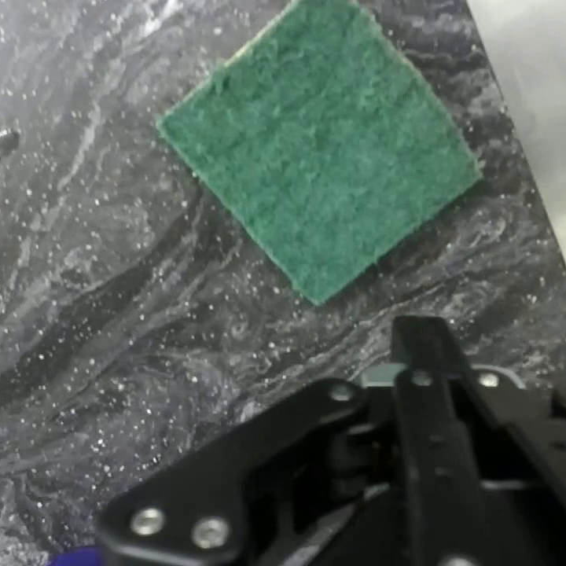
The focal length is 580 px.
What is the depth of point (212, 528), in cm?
8.7
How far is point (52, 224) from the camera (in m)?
0.204
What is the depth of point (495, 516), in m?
0.082
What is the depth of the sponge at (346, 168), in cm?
18.6
